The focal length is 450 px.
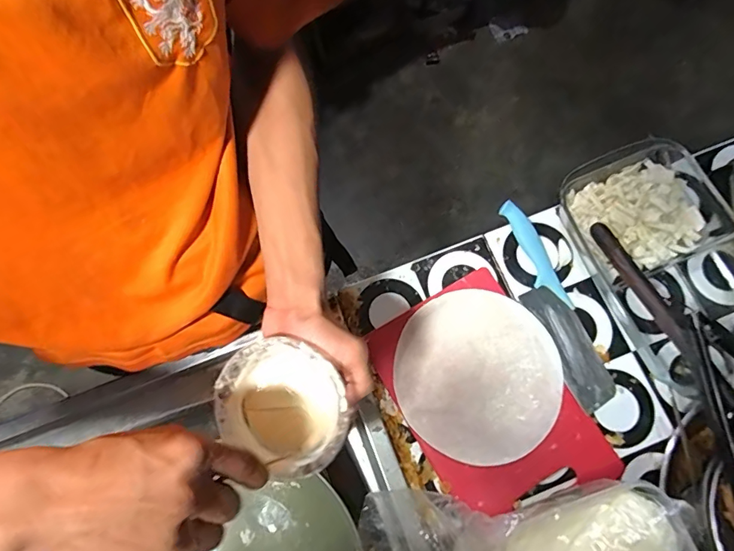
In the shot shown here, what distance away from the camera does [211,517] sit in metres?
0.26

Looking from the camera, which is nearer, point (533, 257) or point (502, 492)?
point (502, 492)

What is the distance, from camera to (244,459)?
0.29 metres

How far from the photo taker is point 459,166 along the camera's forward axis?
1.49 meters

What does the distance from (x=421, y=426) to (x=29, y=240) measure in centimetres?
40.9

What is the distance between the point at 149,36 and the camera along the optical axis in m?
0.24

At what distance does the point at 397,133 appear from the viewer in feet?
4.90

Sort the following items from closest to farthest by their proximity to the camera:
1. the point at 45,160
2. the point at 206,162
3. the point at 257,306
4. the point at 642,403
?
the point at 45,160 → the point at 206,162 → the point at 257,306 → the point at 642,403

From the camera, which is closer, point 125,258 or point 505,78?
point 125,258

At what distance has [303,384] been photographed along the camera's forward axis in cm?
37.1

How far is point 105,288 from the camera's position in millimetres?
372

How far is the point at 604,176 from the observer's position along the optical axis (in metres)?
0.56

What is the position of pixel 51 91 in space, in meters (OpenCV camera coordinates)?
(-0.160, -0.094, 0.231)

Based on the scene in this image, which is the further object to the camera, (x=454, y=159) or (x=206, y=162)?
(x=454, y=159)

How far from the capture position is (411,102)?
60.37 inches

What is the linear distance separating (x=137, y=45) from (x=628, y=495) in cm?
52.0

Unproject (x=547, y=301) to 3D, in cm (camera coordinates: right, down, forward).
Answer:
(22.0, 3.2, 55.3)

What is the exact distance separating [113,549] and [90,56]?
0.837 ft

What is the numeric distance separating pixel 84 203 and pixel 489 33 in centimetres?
158.4

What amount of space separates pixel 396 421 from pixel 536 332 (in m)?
0.20

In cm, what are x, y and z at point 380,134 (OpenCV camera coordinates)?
(4.3, -45.5, 146.6)

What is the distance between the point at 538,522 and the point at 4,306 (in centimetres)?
48.0

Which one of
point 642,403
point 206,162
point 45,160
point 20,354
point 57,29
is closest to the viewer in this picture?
point 57,29
